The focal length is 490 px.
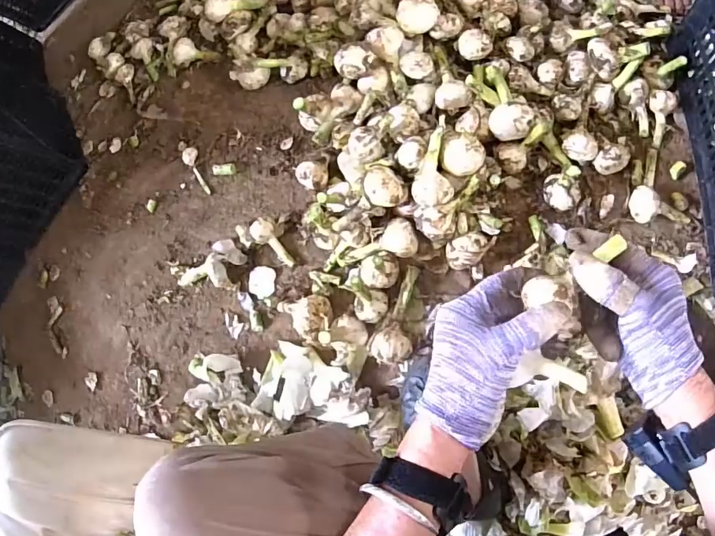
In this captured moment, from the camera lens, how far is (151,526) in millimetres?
298

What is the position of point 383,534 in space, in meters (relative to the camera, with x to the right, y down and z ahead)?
(0.012, 0.173, 0.282)

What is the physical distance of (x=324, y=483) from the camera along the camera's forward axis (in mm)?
352

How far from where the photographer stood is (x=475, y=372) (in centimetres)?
29.9

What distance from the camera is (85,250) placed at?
33.72 inches

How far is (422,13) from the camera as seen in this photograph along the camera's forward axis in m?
0.597

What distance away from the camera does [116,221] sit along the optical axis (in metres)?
0.837

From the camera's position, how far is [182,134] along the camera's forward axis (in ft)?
2.683

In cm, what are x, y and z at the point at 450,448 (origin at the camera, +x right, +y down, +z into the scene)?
(6.1, 12.0, 30.2)

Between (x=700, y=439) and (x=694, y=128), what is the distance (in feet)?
1.790

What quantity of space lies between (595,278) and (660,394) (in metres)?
0.095

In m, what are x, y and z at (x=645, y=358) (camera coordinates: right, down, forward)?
(0.192, 0.056, 0.278)

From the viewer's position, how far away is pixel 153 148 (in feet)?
2.746

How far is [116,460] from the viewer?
2.119 feet
